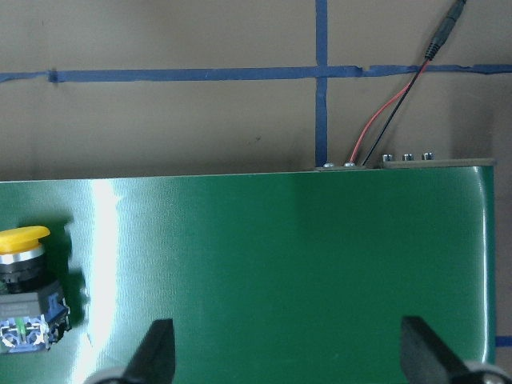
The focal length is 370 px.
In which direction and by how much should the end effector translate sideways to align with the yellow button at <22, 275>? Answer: 0.169 m to the left
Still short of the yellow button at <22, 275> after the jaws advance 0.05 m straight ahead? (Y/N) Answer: Y
